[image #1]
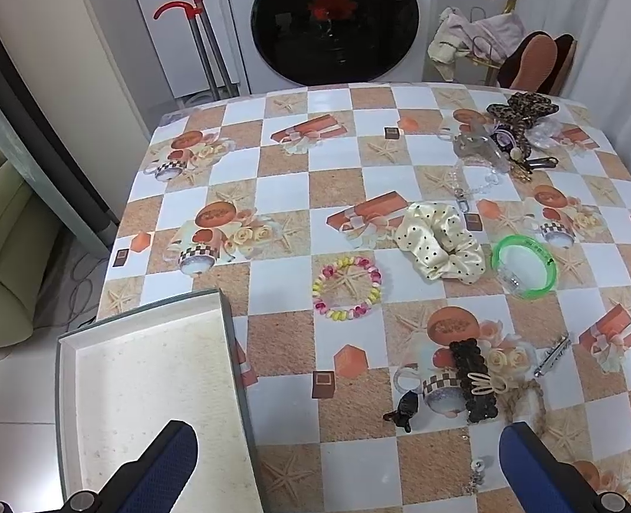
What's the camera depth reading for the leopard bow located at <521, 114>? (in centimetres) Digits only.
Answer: 46.9
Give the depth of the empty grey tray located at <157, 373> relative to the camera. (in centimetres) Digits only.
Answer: 33.0
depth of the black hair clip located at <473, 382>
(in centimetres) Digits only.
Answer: 27.5
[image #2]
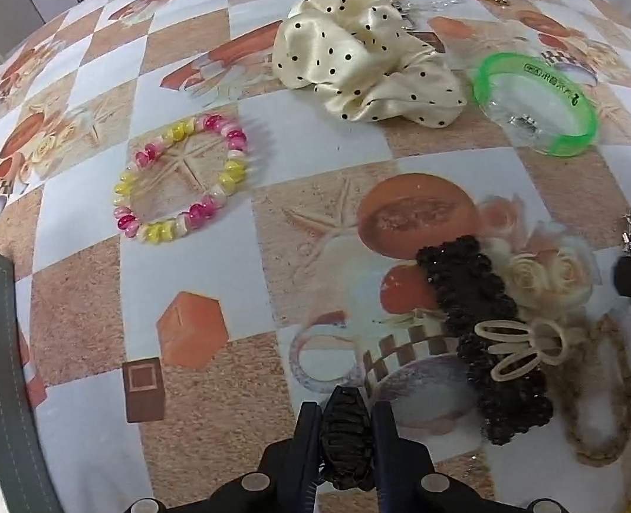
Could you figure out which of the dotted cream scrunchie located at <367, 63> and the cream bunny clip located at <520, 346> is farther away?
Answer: dotted cream scrunchie
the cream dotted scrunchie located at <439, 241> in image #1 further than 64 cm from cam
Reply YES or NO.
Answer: NO.
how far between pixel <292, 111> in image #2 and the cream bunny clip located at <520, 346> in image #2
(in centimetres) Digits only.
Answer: 15.1
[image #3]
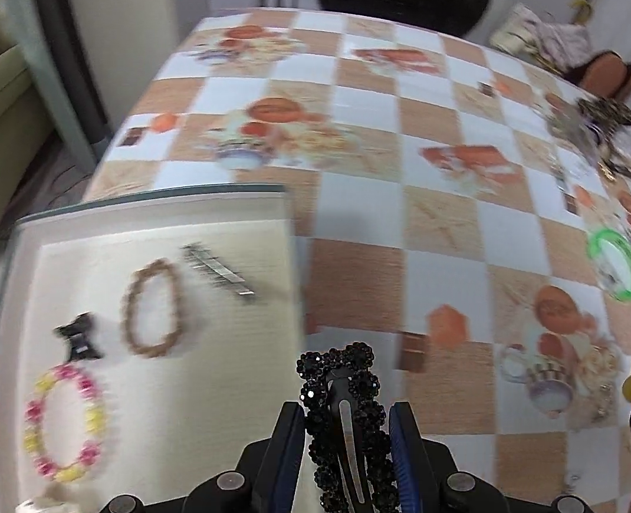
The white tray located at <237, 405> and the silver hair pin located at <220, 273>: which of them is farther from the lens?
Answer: silver hair pin
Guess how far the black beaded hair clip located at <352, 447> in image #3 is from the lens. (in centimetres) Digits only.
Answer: 11.0
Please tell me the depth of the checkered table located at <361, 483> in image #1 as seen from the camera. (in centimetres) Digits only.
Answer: 26.0
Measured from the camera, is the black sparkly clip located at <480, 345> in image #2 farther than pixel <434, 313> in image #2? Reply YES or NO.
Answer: NO.
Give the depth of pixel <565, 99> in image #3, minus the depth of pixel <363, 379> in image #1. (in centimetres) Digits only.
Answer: 10.4
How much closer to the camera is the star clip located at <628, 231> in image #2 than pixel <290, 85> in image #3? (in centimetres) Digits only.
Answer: 20.4
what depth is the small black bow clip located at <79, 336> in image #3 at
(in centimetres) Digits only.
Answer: 19.7
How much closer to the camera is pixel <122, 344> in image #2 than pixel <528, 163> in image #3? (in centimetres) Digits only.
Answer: 18.9
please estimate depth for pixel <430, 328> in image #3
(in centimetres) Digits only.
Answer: 22.9
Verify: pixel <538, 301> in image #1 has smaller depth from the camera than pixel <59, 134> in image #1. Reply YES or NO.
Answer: YES.
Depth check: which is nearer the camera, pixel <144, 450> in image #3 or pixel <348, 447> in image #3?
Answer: pixel <348, 447> in image #3
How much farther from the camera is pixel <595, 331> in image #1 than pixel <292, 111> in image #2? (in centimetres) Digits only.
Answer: 12.7
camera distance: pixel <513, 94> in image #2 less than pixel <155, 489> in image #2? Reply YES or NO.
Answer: NO.
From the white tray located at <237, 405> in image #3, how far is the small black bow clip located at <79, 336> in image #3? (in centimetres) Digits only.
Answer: 11.6
